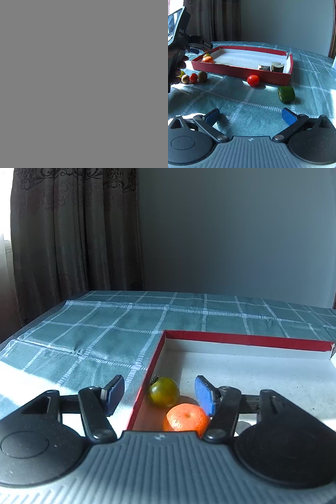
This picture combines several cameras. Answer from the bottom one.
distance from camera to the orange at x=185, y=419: 0.152 meters
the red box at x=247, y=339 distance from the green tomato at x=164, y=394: 0.160 meters
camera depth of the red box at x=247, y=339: 0.276 meters
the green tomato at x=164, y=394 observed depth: 0.189 meters
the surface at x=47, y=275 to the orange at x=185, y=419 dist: 0.805 meters
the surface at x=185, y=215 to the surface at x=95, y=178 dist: 0.550 meters
